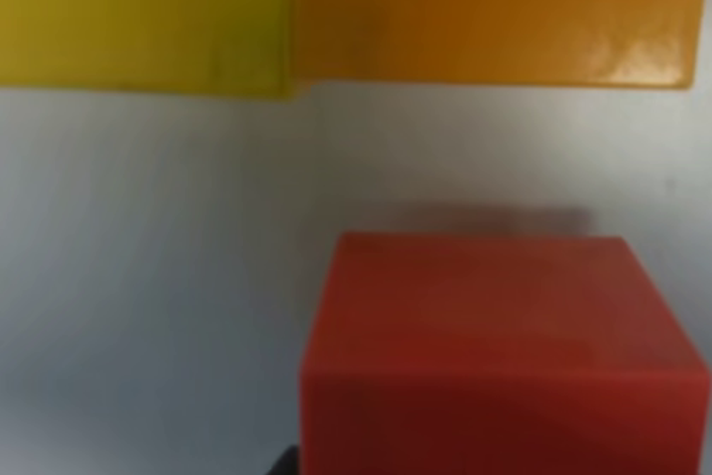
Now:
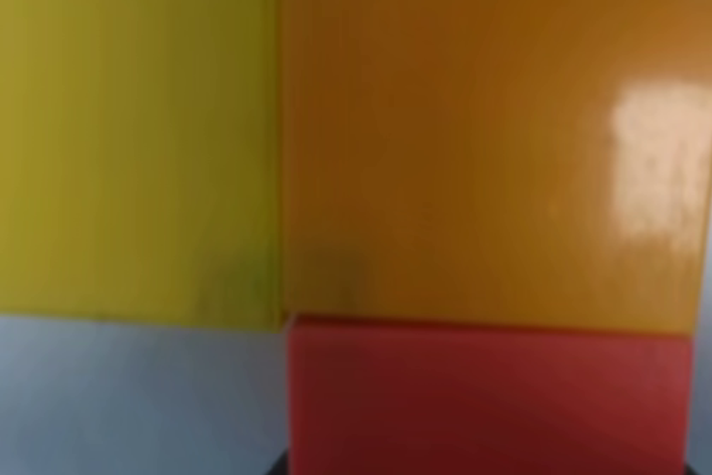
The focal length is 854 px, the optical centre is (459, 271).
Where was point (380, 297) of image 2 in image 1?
[384, 45]
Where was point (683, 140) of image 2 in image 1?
out of view
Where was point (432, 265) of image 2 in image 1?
[436, 11]
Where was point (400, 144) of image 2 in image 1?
out of view
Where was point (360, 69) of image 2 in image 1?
out of view
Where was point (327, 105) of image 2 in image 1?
out of view
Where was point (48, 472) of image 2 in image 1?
[42, 301]
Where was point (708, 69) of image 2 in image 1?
out of view
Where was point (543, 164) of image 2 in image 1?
out of view
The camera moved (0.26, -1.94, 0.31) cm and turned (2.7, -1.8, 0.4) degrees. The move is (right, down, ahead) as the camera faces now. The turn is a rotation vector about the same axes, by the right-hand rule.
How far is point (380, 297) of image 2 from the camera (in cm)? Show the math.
In image 1: (384, 45)
Lens distortion: small
With the camera's turn undone = (384, 45) rotated by (-2.7, 1.8, -0.4) degrees = (410, 88)
Disparity in y = 88 − 297 = -209 px
Pixels from centre = 88 − 271 = -183 px
Depth = (focal length × move down − pixels from centre × move ahead) / disparity = (854 × (-1.94) − (-183) × 0.31) / (-209) = (-1656.76 − (-56.73)) / (-209) = -1600.03 / (-209) = 7.7 cm
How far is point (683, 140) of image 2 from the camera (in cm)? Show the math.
In image 1: out of view, so can't triangulate
Depth by eye ≈ 7.3 cm
